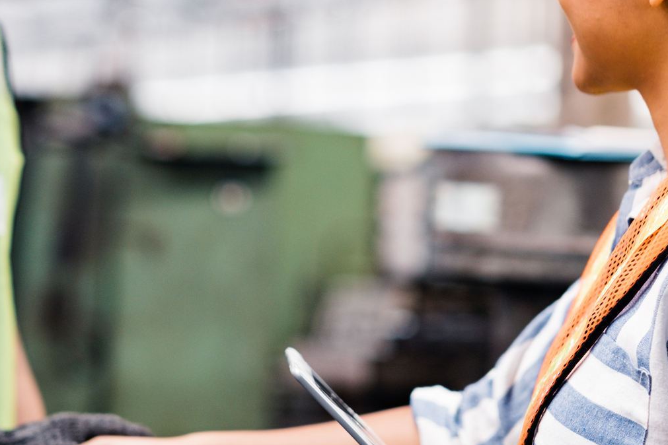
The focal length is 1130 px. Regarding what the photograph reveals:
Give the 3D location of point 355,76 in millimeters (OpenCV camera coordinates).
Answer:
(216, -1508, 11777)

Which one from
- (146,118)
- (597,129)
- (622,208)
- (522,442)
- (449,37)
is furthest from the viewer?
(449,37)

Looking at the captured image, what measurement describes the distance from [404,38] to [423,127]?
104cm

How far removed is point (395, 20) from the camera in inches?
442

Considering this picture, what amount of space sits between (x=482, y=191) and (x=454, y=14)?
26.2 feet

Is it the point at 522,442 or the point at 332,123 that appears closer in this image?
the point at 522,442

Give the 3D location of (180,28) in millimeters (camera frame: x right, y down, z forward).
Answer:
(-1802, -2269, 13309)

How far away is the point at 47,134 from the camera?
4.25 metres

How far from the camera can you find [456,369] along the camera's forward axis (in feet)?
12.8

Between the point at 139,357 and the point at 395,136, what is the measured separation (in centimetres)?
228

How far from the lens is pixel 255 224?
462 cm

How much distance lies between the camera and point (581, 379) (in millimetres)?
861

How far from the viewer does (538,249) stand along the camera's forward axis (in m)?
3.05

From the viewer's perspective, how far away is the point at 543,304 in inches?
126

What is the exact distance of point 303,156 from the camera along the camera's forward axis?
4.74 metres

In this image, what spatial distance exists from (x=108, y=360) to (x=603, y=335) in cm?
371

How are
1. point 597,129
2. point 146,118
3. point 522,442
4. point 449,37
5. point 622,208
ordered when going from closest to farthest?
point 522,442 < point 622,208 < point 597,129 < point 146,118 < point 449,37

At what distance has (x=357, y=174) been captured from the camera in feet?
16.2

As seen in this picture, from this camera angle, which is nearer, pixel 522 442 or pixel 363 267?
pixel 522 442

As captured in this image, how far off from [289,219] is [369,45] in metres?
7.11

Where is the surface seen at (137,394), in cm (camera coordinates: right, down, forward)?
(-78, 68, 443)

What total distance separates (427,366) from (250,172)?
3.95ft

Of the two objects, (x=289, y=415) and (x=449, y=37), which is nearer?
(x=289, y=415)
